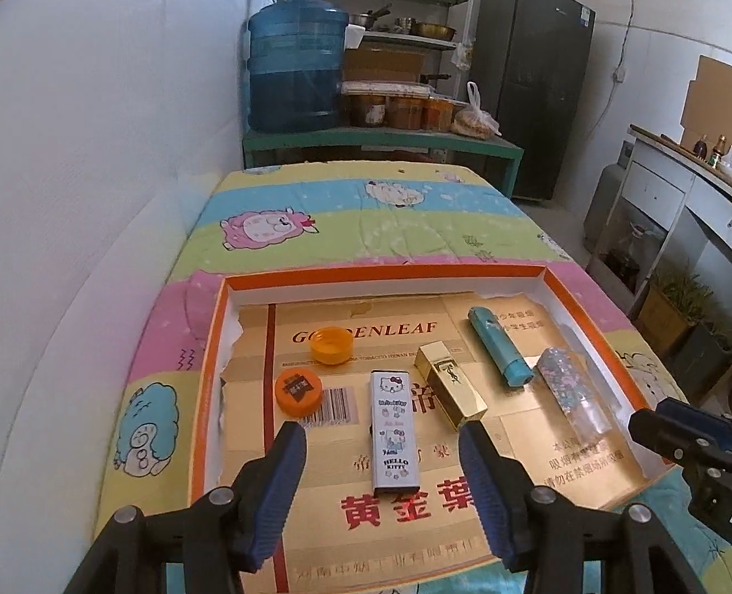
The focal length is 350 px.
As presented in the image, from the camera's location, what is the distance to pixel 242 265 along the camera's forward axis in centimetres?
33.9

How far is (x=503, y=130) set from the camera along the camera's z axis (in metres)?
1.71

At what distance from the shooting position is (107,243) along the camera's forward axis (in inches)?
8.57

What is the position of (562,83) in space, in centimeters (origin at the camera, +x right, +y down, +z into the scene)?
(112.5, -132.7, 151.4)

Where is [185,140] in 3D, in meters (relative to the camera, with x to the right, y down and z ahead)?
(-0.246, -0.221, 0.390)

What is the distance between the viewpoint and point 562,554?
0.05 meters

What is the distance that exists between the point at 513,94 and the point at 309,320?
1948 millimetres

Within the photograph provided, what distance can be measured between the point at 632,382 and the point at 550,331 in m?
0.09

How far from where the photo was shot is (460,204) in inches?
19.59

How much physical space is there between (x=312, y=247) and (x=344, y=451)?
23.9 cm

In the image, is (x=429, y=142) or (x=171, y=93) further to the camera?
(x=429, y=142)

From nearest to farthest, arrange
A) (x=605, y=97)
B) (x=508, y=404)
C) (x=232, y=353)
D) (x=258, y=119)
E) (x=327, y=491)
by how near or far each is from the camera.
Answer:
(x=327, y=491) → (x=508, y=404) → (x=232, y=353) → (x=258, y=119) → (x=605, y=97)

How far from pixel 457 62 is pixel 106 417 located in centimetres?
208.8

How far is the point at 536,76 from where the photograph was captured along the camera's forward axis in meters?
1.49

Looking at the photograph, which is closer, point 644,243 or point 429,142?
point 429,142

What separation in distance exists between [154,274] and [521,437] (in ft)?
1.17

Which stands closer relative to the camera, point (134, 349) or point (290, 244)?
point (134, 349)

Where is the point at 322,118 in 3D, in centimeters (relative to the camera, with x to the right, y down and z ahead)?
(-12.1, -48.5, 83.8)

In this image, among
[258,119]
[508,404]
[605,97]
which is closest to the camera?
[508,404]

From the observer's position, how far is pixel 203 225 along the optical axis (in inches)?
16.48

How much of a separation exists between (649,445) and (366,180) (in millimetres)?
530

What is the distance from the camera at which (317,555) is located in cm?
13.7

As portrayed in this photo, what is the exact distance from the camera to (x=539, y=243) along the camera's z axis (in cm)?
42.7
